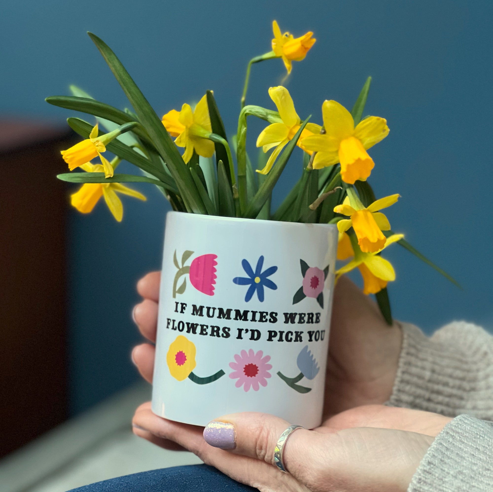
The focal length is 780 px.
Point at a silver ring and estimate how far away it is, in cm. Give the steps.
Pixel: (281, 447)
Opposite edges: (277, 467), (290, 425)
Apparent size = √((290 − 277)² + (467 − 425)²) = 44 px
True size ≈ 2.0 cm
Depth = focal length × true size ÷ apparent size = 780 × 2.0 ÷ 44 = 35.5 cm
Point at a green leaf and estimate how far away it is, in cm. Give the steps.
Pixel: (154, 130)
Opposite edges: (90, 32), (203, 212)
Apparent size = √((203 − 90)² + (212 − 32)²) = 213 px
True size ≈ 9.8 cm
Depth = focal length × true size ÷ apparent size = 780 × 9.8 ÷ 213 = 35.9 cm
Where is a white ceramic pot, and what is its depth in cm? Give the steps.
Pixel: (242, 318)
Opposite edges: (227, 413), (260, 221)
Apparent size = √((260 − 227)² + (413 − 221)²) = 195 px
True size ≈ 9.2 cm
Depth = focal length × true size ÷ apparent size = 780 × 9.2 ÷ 195 = 36.8 cm
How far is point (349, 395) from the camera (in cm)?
47.6
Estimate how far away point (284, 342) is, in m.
0.36
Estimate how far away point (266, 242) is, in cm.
36.1
